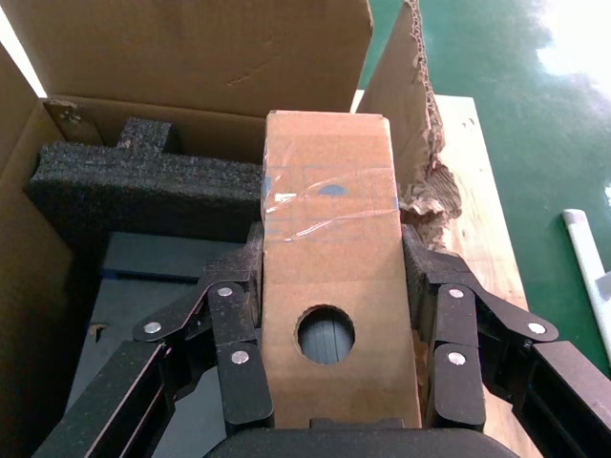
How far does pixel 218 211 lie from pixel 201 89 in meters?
0.111

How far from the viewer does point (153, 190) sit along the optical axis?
1.183ft

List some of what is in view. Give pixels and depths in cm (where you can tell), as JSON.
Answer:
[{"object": "black foam", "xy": [139, 182], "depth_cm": 35.9}, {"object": "white pole", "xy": [598, 300]}]

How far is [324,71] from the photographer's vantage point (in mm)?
361

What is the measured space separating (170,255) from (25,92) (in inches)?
7.28

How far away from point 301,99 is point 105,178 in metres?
0.186

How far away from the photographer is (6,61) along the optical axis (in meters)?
0.326

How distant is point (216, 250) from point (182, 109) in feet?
0.458

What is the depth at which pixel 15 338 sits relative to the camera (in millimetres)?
356

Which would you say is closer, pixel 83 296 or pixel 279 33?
pixel 279 33

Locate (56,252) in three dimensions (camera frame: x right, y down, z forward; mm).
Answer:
(-248, 23, 415)

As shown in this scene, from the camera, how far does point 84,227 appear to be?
403 millimetres

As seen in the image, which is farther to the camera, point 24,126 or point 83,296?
point 83,296

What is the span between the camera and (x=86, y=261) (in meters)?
0.461

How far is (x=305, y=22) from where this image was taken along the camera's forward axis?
32.4 centimetres

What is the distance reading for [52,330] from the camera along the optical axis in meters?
0.413

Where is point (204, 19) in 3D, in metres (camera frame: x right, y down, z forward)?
(-0.077, -0.160, 0.319)
